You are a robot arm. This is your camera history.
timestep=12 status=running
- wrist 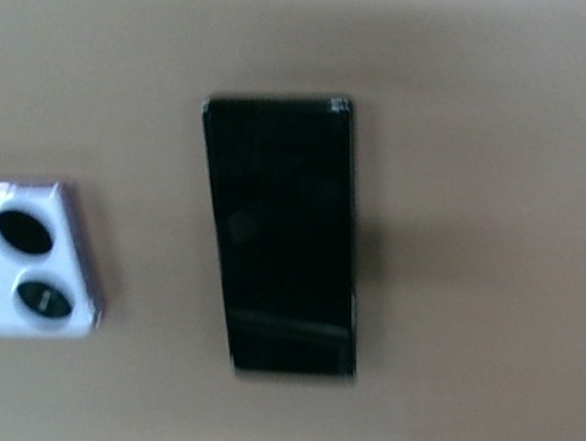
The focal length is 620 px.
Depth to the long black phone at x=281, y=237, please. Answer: About 32.1 cm
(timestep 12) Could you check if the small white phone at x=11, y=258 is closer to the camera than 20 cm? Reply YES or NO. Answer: NO
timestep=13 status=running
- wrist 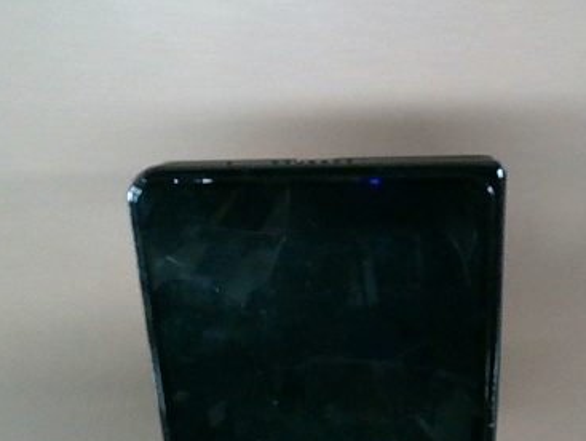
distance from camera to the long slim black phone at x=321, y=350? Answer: About 14.5 cm
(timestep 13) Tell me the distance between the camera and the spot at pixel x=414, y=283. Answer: About 12.8 cm
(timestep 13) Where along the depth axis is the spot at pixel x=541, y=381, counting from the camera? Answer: About 23.6 cm
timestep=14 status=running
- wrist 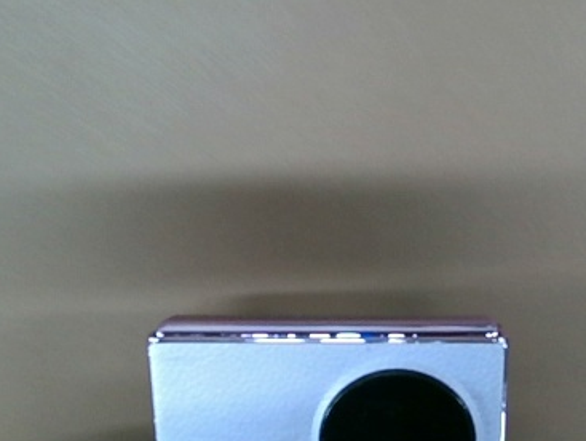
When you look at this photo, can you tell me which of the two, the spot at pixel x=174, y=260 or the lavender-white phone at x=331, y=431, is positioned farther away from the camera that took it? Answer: The spot at pixel x=174, y=260
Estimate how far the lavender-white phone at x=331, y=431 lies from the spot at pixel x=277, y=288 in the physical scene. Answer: About 7.0 cm
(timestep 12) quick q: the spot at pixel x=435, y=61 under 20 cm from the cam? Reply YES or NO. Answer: NO
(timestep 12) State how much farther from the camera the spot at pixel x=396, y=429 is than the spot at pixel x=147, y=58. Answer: About 6.3 cm
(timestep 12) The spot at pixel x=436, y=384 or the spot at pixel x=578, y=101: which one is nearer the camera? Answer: The spot at pixel x=578, y=101
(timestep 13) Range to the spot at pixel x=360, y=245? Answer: About 12.9 cm
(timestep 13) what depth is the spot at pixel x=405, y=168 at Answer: About 12.5 cm
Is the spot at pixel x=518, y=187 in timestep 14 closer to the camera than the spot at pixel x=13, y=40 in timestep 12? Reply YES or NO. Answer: YES
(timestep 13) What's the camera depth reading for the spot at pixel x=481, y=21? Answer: About 20.4 cm
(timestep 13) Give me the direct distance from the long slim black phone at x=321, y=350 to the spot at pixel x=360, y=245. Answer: About 3.1 cm
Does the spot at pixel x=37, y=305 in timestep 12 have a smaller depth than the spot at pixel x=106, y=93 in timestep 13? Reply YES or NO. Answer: NO
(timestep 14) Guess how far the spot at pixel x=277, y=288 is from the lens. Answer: About 18.8 cm
